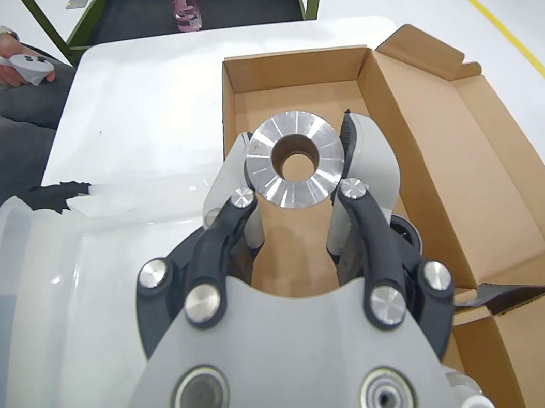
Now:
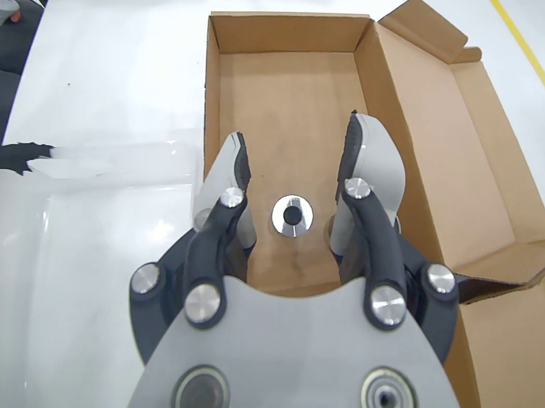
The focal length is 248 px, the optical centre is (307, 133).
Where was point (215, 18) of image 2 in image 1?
[228, 63]
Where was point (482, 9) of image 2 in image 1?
[480, 27]
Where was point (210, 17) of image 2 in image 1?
[223, 62]
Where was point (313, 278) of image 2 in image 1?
hidden
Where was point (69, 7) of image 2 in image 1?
[98, 66]
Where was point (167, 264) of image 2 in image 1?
on the gripper
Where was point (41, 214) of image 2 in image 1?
[75, 255]
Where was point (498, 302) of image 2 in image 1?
[535, 312]
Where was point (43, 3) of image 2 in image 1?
[74, 65]
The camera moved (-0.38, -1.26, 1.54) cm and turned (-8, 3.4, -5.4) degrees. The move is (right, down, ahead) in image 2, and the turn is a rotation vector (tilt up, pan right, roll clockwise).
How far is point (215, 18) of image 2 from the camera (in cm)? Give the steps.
In image 1: (228, 63)
Lens distortion: small
With the camera's turn undone = (228, 63) rotated by (8, -3.4, 5.4) degrees = (216, 13)
Disparity in y = 13 - 18 = -5 px, too small to triangulate
Estimated depth ≈ 29.9 cm
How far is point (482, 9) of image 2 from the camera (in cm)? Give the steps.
In image 1: (480, 27)
Lens distortion: too large to triangulate
Estimated depth ≈ 155.5 cm
